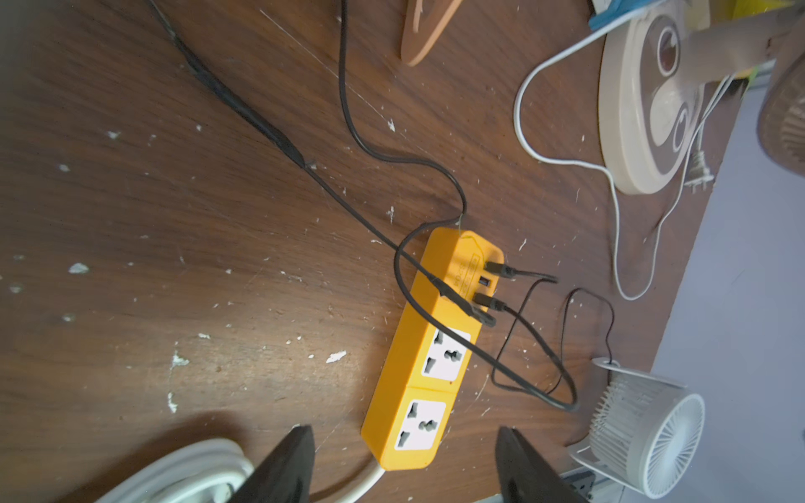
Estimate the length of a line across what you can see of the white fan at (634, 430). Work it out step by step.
Actual size ≈ 12.2 cm
Opposite edges: (593, 417), (695, 450)
Apparent size = √((695 - 593)² + (450 - 417)²) = 107 px
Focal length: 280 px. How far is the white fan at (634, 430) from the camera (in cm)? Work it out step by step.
Depth = focal length · actual size / apparent size = 280 · 12.2 / 107 = 31.9 cm
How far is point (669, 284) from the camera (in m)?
0.495
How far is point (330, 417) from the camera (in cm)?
19.6
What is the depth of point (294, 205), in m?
0.163
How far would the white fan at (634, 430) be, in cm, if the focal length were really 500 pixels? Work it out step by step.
Depth = focal length · actual size / apparent size = 500 · 12.2 / 107 = 57.0 cm
